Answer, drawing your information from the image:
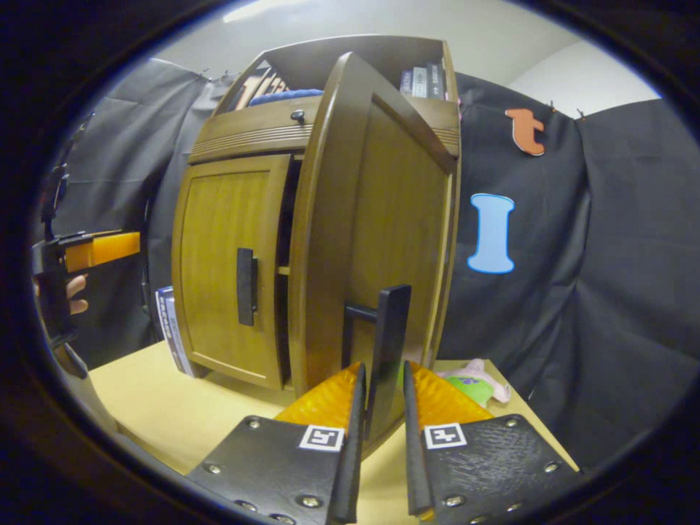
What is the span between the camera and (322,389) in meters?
0.107

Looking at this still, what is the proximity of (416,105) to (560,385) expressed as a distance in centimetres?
125.0

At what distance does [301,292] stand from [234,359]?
1.348ft

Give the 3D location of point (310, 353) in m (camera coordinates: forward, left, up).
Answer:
(0.139, 0.027, -0.066)

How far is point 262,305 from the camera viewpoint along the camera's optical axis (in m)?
0.383

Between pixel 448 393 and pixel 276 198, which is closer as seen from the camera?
pixel 448 393

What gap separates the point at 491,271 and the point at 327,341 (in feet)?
2.375

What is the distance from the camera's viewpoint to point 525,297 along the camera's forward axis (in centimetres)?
66.6

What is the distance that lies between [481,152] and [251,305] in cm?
88.9

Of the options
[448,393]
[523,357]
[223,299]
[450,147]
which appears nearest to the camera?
[448,393]

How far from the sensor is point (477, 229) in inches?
26.95

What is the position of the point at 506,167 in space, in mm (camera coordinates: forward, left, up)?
(652, -560, 411)

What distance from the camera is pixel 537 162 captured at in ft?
2.033

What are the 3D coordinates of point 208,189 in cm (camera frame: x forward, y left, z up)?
(38.0, 28.4, 16.2)

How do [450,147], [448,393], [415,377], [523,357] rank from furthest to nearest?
[523,357]
[450,147]
[415,377]
[448,393]

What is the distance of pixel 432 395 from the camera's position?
90mm

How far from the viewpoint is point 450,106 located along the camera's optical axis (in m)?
0.305

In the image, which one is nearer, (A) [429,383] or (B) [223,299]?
(A) [429,383]

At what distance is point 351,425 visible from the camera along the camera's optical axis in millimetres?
72

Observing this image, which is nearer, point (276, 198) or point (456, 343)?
point (276, 198)

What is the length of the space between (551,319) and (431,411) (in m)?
0.952

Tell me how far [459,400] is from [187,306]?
0.533 metres

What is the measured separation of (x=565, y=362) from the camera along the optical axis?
57.2 cm
